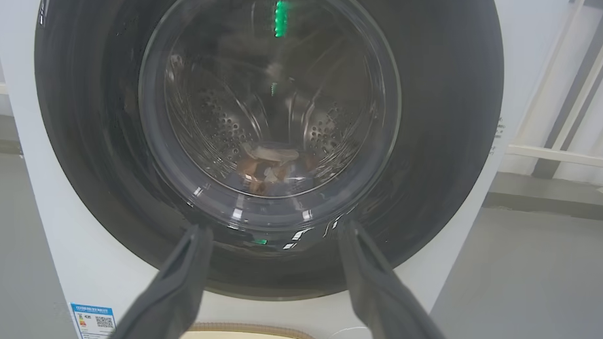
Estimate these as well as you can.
What is the depth value of the door located at column 441, row 110?
1) 33.7 cm
2) 21.1 cm
3) 53.8 cm
1
What is the depth value of the spot at pixel column 174, row 18?
1) 31.6 cm
2) 8.2 cm
3) 61.8 cm
4) 16.1 cm
1
What is the depth value of the spot at pixel column 376, row 178?
1) 38.5 cm
2) 66.8 cm
3) 200.9 cm
4) 115.9 cm
1
What is the depth value of the spot at pixel column 71, row 127?
1) 30.3 cm
2) 120.5 cm
3) 15.2 cm
4) 60.4 cm
1
What is the depth value of the spot at pixel column 194, row 23?
1) 49.4 cm
2) 21.6 cm
3) 74.6 cm
4) 32.7 cm
4
What is the depth value of the spot at pixel column 246, row 7?
1) 10.3 cm
2) 32.5 cm
3) 18.3 cm
2
